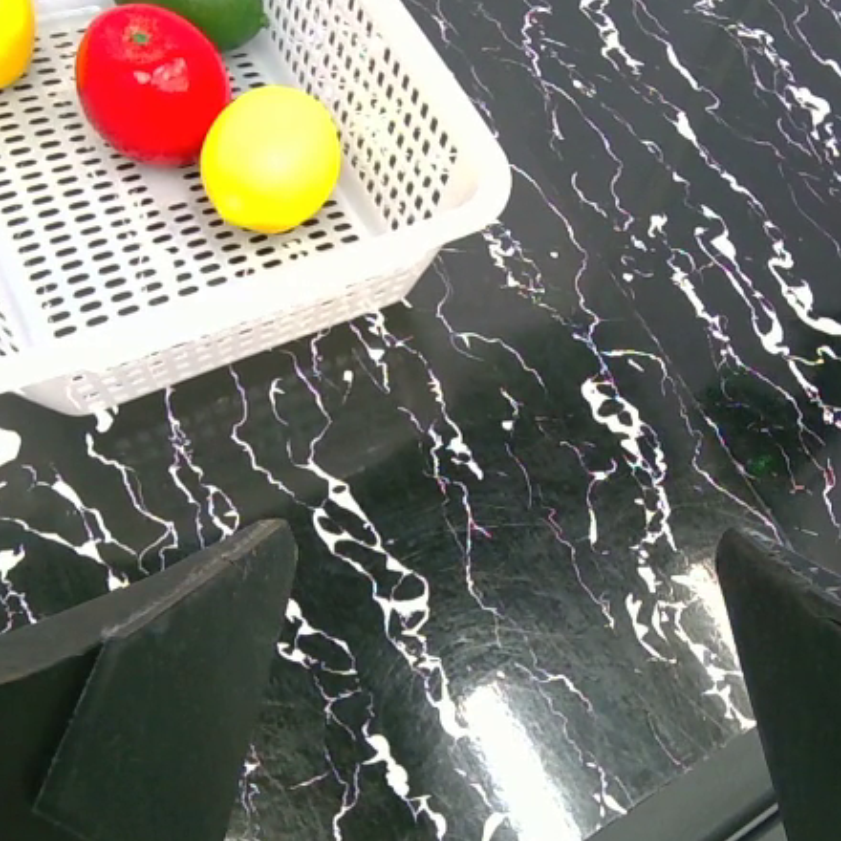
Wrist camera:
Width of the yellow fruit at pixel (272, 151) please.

0.070 metres

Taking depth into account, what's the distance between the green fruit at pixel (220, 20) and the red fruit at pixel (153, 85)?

0.086 metres

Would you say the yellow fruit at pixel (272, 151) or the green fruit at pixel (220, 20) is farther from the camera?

the green fruit

